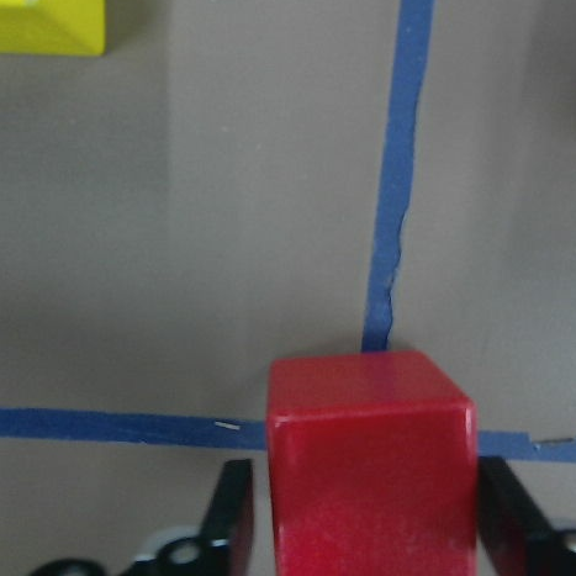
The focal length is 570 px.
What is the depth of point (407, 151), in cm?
17.2
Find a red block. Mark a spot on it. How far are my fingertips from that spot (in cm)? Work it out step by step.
Where the fingertips would meet: at (362, 487), depth ≈ 16.0 cm
Red block: at (373, 431), depth ≈ 13.4 cm
Forward = object depth - fingertip depth = 13.4 - 16.0 = -2.6 cm
Right of the fingertips ≈ 0.1 cm
Down from the fingertips ≈ -2.3 cm
Total distance = √(forward² + right² + down²) = √((-2.6)² + 0.1² + (-2.3)²) = 3.5 cm
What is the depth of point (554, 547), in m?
0.12
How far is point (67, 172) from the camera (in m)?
0.17
